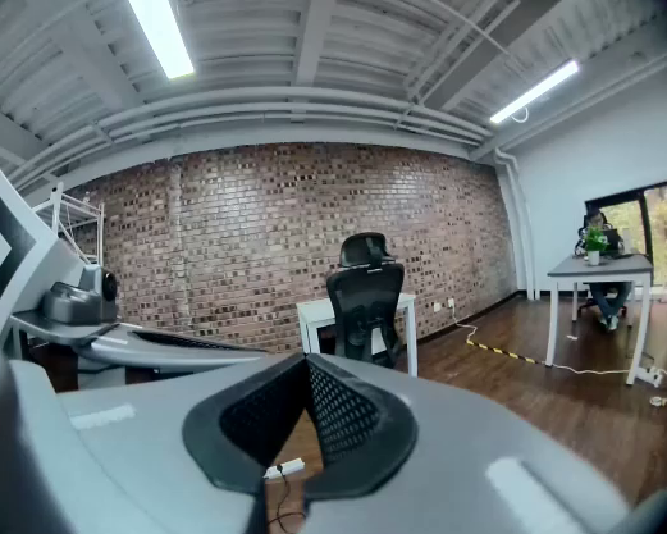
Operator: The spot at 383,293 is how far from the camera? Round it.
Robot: 118 cm
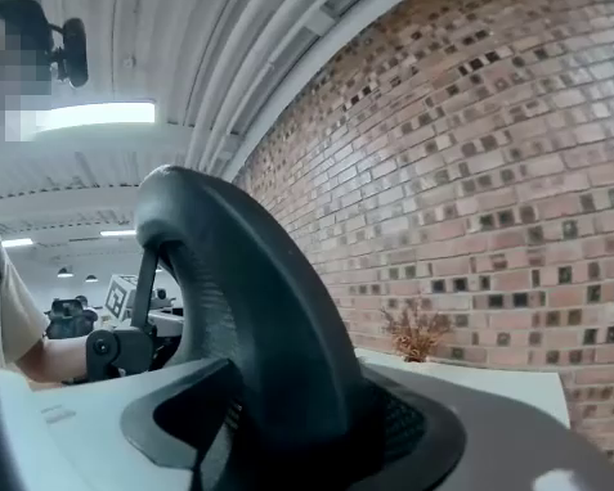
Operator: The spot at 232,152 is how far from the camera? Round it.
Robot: 213 cm
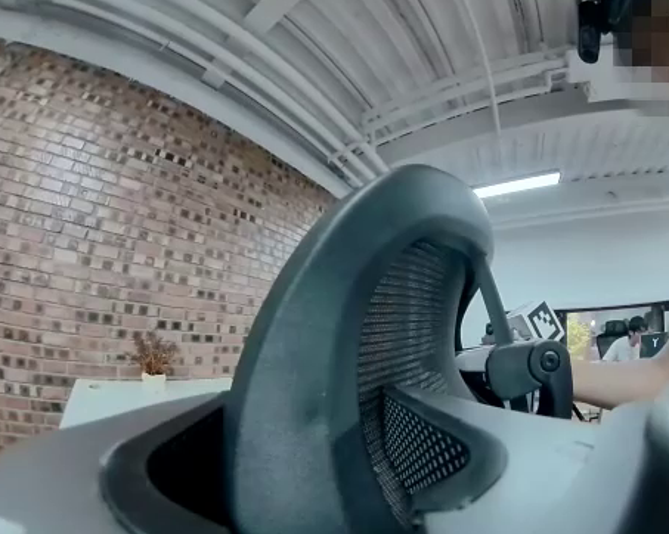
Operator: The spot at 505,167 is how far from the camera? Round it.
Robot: 230 cm
